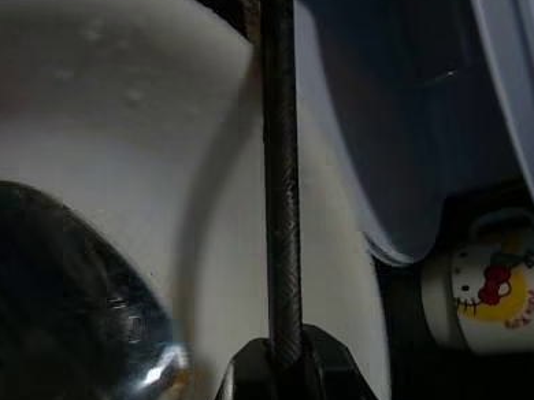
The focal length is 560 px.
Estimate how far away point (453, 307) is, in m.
0.375
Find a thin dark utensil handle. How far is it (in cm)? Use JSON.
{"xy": [275, 50], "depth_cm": 10.3}
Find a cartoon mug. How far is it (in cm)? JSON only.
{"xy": [492, 295], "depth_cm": 35.5}
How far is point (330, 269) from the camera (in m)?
0.161
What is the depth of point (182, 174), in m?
0.148
